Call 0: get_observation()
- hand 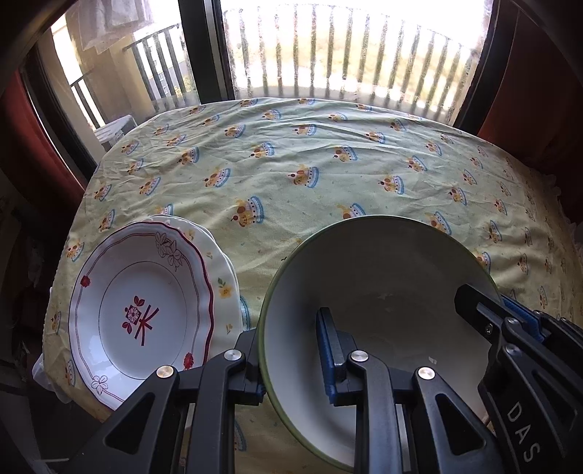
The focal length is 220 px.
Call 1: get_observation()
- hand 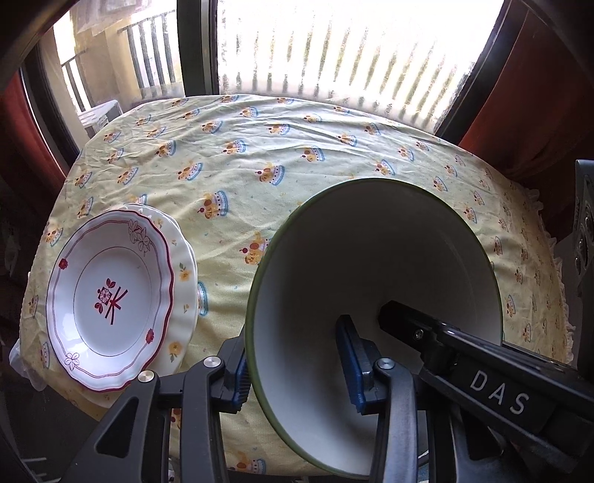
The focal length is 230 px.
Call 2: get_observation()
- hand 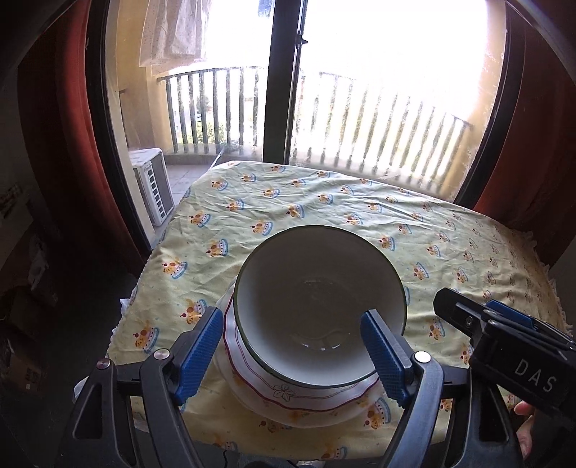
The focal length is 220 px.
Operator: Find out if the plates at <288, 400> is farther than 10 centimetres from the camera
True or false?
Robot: true
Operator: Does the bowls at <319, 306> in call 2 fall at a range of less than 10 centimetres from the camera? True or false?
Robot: false
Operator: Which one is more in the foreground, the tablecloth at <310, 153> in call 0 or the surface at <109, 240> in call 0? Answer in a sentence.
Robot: When the tablecloth at <310, 153> in call 0 and the surface at <109, 240> in call 0 are compared by distance to the camera, the closer is the surface at <109, 240> in call 0.
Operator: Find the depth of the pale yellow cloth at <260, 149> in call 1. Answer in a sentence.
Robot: The estimated depth of the pale yellow cloth at <260, 149> in call 1 from the camera is 30.7 centimetres.
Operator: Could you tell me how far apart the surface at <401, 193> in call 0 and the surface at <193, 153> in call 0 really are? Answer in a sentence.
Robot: Measured in 3D, the distance from the surface at <401, 193> in call 0 to the surface at <193, 153> in call 0 is 31.0 centimetres.
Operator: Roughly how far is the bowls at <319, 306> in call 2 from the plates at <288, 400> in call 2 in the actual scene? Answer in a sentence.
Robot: A string stretched from the bowls at <319, 306> in call 2 to the plates at <288, 400> in call 2 would measure 9.1 centimetres.
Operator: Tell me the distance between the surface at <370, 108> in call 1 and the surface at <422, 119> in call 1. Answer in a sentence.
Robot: The surface at <370, 108> in call 1 and the surface at <422, 119> in call 1 sit about 55.3 centimetres from each other.
